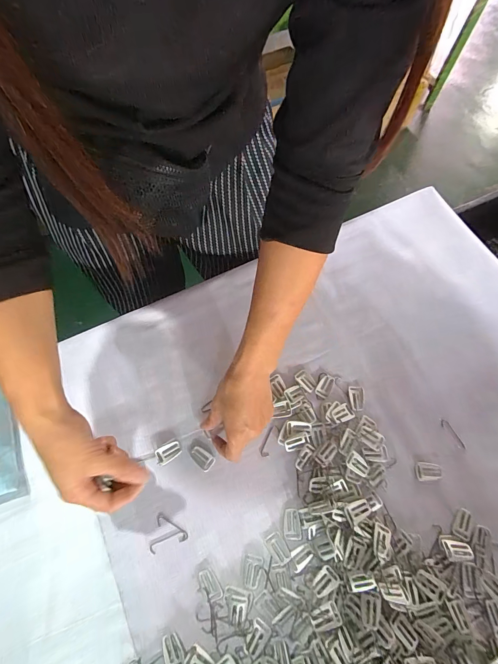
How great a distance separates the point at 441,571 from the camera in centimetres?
36.6

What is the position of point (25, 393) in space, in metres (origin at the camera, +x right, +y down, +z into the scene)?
(-0.199, 0.055, 0.288)

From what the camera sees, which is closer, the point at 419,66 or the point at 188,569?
the point at 419,66

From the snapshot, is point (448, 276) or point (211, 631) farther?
point (448, 276)

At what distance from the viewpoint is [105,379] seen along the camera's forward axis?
447mm

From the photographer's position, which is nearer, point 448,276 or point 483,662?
point 483,662

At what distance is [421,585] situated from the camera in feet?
1.182

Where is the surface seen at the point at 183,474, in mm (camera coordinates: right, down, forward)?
(-82, 177, 403)

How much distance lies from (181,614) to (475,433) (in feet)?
1.362

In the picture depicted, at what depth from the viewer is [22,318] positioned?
288 millimetres

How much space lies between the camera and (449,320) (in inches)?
19.08

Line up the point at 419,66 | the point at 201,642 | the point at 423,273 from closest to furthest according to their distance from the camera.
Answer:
the point at 419,66, the point at 201,642, the point at 423,273

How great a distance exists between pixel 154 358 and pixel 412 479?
370 mm

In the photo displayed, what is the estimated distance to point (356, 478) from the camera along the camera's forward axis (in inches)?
15.70

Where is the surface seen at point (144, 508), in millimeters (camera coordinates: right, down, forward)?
(-125, 212, 389)

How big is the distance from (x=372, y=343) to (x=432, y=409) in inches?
4.57

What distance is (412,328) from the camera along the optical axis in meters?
0.476

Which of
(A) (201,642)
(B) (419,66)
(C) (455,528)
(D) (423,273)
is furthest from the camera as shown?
(D) (423,273)

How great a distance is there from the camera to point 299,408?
429 mm

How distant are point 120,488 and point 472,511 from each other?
0.408 m

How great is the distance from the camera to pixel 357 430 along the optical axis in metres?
0.420

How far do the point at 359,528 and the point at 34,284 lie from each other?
0.428m

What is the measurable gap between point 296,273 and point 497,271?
0.408 meters
